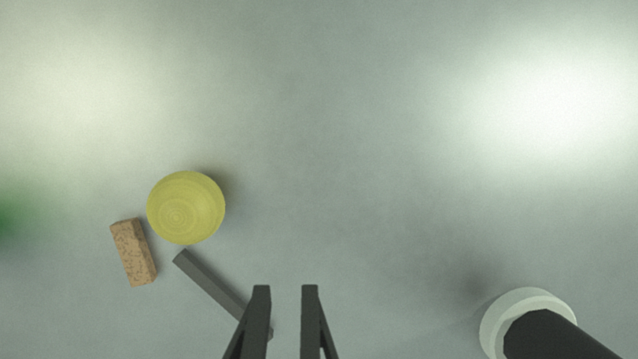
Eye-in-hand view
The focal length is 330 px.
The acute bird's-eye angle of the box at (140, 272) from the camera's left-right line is 78°.
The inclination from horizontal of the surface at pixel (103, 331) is 0°.
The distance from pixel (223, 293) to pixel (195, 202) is 3.9 inches.
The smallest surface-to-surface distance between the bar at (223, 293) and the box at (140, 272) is 0.8 inches.
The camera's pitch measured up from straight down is 12°.
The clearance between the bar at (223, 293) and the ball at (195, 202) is 0.8 inches.
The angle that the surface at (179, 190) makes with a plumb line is 51°.
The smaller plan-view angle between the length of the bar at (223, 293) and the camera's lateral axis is 49°.
